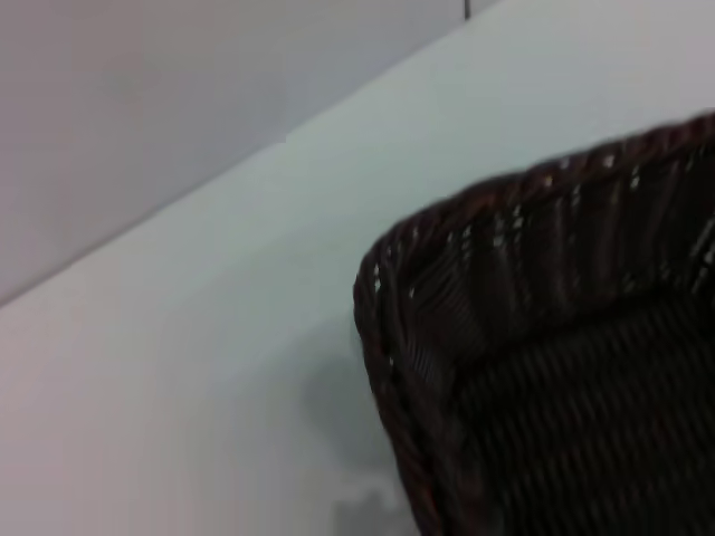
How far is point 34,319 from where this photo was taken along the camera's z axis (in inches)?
16.49

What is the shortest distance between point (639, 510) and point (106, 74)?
0.33 m

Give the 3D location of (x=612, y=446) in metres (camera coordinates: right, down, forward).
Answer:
(0.124, 0.083, 0.325)

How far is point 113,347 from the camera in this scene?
40.0cm

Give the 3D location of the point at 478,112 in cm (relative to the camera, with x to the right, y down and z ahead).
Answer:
(8.1, -10.1, 43.3)

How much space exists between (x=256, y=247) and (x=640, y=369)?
22.4 cm

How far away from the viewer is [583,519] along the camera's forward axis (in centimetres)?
31.0

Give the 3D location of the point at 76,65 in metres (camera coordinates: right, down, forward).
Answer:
(-0.134, -0.101, 0.337)

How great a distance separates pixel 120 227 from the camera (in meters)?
0.43

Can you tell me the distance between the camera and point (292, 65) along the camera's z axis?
41.6 centimetres

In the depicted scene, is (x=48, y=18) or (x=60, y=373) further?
(x=60, y=373)

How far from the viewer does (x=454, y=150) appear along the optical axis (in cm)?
42.1

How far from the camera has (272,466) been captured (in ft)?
1.14

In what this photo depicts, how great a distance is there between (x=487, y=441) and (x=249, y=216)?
0.20m

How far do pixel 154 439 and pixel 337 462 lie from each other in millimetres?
102

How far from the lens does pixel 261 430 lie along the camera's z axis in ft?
1.18

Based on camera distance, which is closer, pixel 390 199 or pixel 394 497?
pixel 394 497

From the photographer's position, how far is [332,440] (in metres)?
0.35

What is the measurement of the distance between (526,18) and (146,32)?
10.12 inches

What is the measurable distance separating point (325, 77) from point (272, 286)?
142 mm
